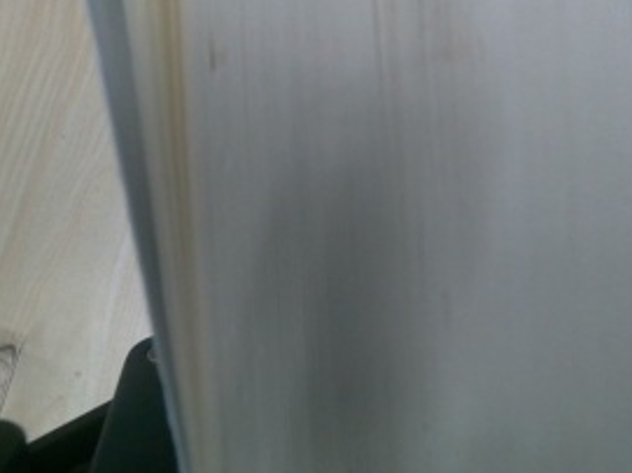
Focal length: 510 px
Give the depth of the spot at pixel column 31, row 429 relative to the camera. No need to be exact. About 26 centimetres.
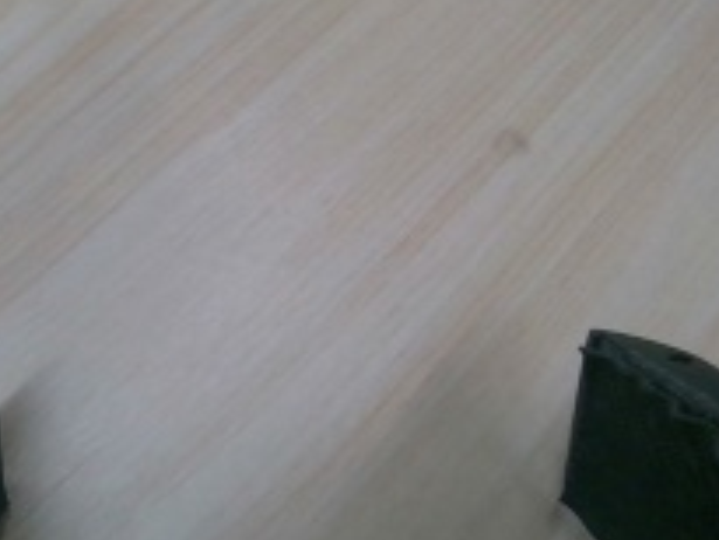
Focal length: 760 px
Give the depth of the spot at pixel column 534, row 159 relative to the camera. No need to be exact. About 14 centimetres.
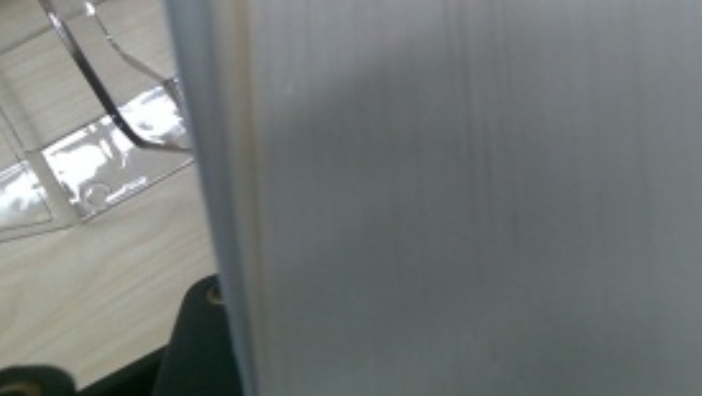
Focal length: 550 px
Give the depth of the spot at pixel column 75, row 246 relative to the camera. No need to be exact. About 30 centimetres.
